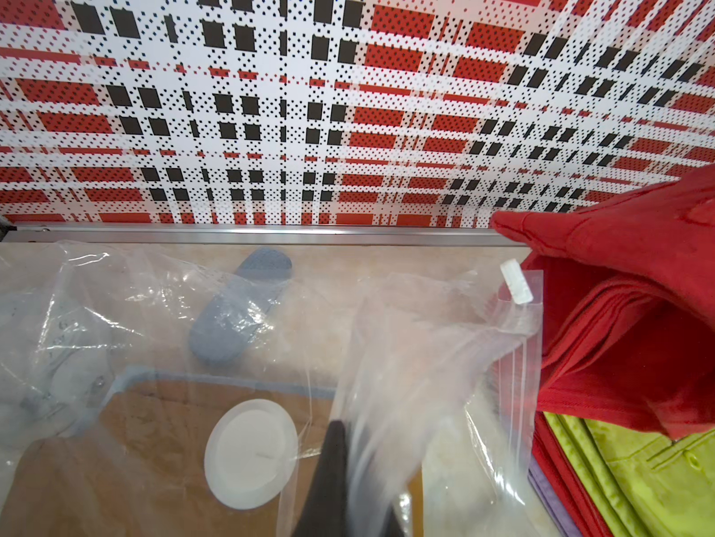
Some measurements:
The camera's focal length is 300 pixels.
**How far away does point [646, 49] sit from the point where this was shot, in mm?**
399 millimeters

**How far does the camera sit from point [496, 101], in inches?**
16.6 inches

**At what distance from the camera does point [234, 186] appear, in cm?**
45.2 centimeters

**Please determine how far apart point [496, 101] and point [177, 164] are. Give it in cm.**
44.9 centimeters

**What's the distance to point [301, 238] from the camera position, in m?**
0.494 meters

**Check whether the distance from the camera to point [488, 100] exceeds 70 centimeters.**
no

